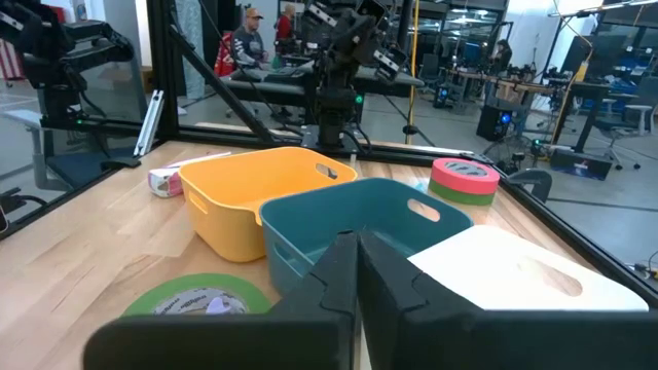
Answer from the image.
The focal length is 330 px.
1. left or right to line up w/ the teal bin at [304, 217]?
left
2. Along the approach direction, how far is the teal bin past the fingertips? I need it in centimeters.
24.6
